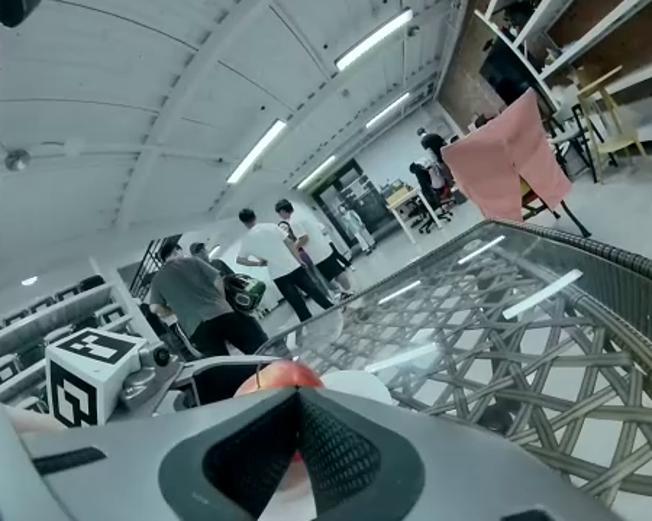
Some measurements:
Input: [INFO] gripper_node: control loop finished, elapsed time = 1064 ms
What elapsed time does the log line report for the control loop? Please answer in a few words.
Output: 1064 ms
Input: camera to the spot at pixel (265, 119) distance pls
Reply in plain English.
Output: Roughly 2.96 metres from the viewpoint.
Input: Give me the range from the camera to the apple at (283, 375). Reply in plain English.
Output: 0.15 metres.
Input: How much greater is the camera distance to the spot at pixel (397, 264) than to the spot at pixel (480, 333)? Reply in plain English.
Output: Just about 3.02 metres.
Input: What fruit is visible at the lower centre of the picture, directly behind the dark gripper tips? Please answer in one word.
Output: Apple
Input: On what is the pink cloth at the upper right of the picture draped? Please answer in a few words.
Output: Over a chair
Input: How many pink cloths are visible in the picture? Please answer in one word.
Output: One
